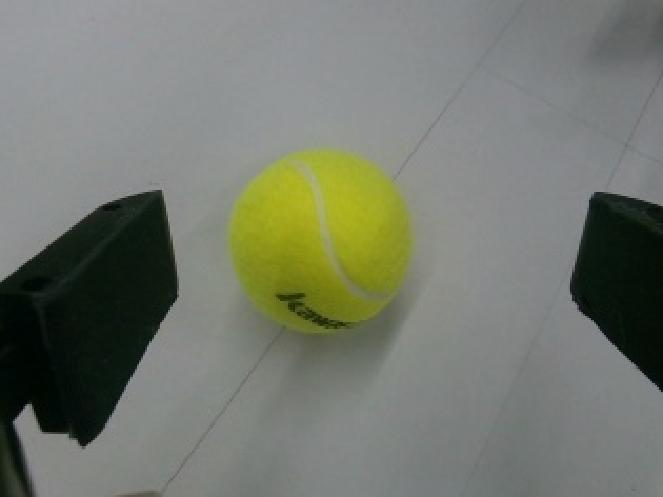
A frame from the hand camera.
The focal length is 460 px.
Question: Verify: width of the ball > 10 cm?
Answer: No.

Question: how far away is the ball from the camera in this shot
A rough figure will do.
Answer: Approx. 14 cm.

